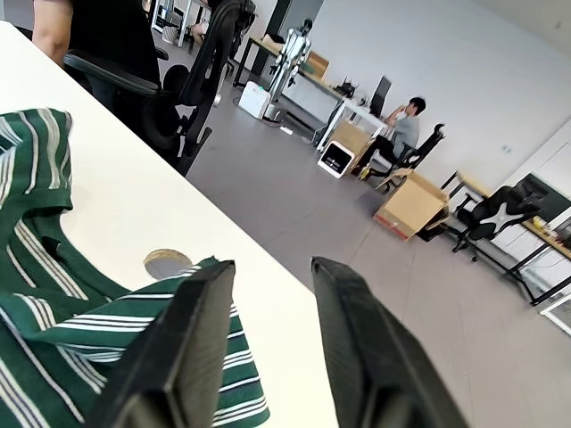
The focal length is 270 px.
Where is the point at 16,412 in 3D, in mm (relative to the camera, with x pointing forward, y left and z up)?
(156, 161, -108)

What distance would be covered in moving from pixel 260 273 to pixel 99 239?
171mm

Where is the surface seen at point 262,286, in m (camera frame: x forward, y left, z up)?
(0.315, 0.025, -0.064)

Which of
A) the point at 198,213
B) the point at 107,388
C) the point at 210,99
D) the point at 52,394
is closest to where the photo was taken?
the point at 107,388

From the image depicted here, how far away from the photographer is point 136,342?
59 mm

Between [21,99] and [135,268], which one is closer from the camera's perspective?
[135,268]

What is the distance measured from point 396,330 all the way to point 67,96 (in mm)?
559

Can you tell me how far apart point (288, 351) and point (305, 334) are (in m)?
0.03

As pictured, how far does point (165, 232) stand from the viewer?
0.31 m

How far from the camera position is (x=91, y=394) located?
0.573 feet

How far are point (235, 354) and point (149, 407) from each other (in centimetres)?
19.6

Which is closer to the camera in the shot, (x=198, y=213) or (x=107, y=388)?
(x=107, y=388)

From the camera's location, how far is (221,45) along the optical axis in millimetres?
842

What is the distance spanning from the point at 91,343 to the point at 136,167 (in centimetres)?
26.1

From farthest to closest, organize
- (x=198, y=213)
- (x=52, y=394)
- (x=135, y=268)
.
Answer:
1. (x=198, y=213)
2. (x=135, y=268)
3. (x=52, y=394)

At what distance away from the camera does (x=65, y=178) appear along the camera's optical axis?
292 millimetres

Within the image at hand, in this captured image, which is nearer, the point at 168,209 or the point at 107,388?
the point at 107,388

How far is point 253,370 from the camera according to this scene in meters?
0.23

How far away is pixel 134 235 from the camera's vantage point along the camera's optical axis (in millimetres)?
289

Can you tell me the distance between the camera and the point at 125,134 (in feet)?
1.35

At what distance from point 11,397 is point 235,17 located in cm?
99.6

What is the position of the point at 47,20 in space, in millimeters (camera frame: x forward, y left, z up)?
(728, 656, 588)

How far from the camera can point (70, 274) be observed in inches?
9.00
